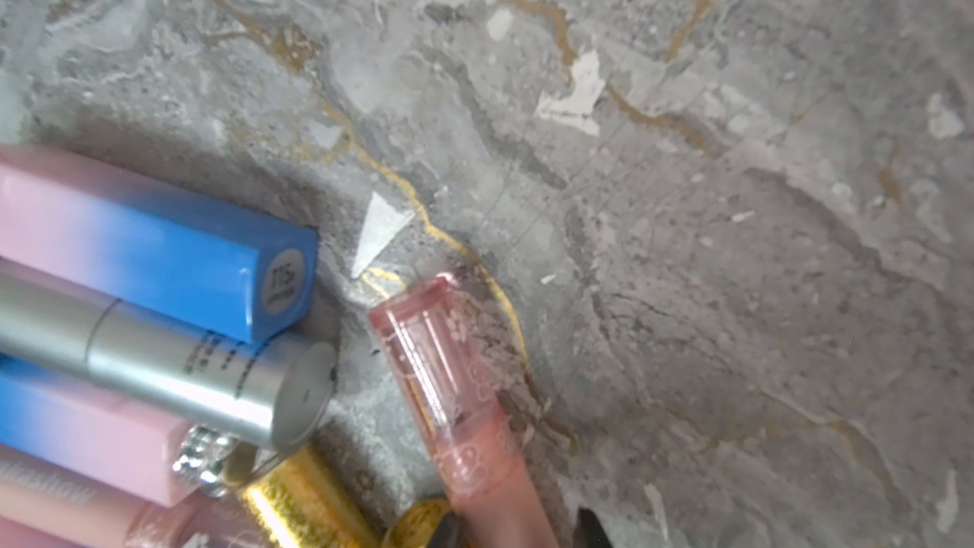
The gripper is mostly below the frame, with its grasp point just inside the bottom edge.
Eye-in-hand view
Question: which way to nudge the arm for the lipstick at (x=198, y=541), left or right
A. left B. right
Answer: A

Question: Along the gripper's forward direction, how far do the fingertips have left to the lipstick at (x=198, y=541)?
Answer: 1.3 centimeters

